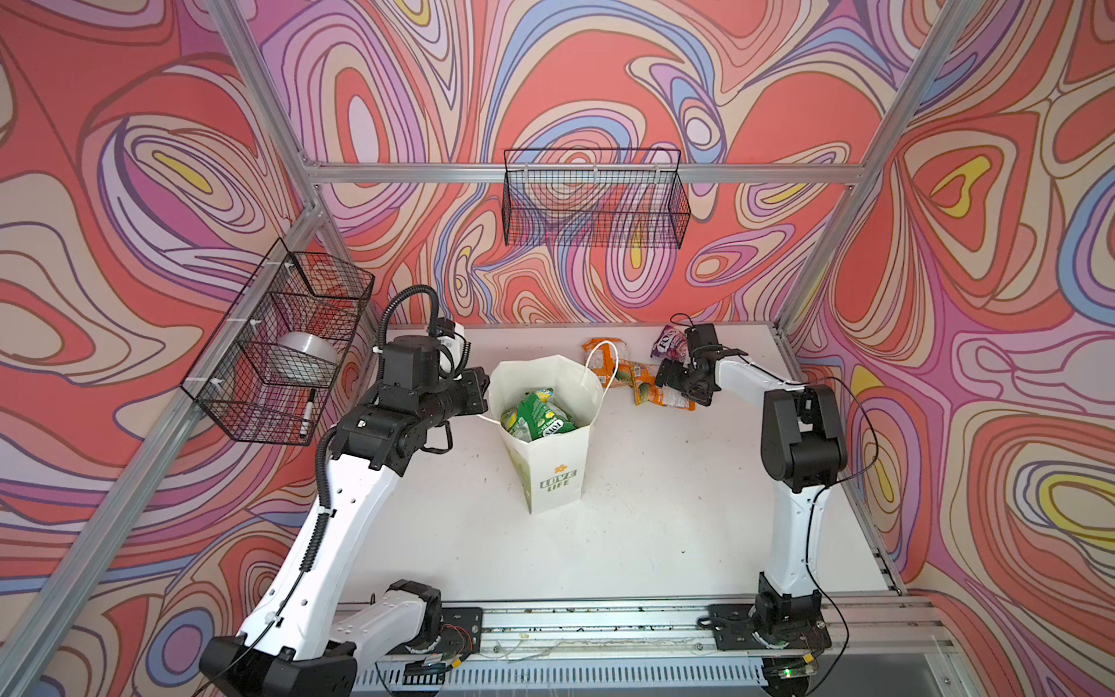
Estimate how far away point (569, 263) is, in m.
1.137
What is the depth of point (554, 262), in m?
1.126
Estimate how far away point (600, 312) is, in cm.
125.7
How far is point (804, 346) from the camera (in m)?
1.199
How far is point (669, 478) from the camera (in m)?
0.938
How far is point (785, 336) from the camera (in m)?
1.286
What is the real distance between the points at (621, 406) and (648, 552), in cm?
34.2
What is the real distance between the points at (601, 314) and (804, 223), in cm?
56.2
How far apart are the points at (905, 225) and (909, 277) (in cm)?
10.6
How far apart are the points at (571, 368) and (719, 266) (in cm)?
58.0
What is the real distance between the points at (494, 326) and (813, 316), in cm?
89.0
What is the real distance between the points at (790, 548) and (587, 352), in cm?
64.8
